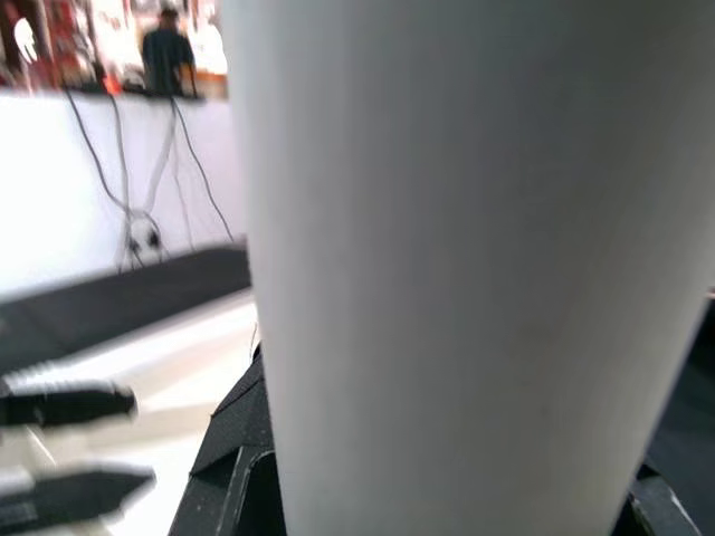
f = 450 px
Check whether the distance from the camera to pixel x=410, y=60 exceeds 9.8 cm.
(A) No
(B) Yes
A
Please tell me the depth of pixel x=256, y=430 as seen from the camera.
(A) 7.0 cm
(B) 26.3 cm
(C) 13.5 cm
A
What depth does the camera see pixel x=507, y=188 at?
(A) 2.3 cm
(B) 0.6 cm
(C) 4.8 cm
(D) 1.2 cm
C
Camera-to-pixel x=509, y=203 range?
(A) 6.7 cm
(B) 4.8 cm
B
Please tell me the depth of pixel x=640, y=120 as seen from the camera.
(A) 2.4 cm
(B) 4.7 cm
B
Depth of pixel x=631, y=211 from the viewer?
(A) 4.9 cm
(B) 8.0 cm
A
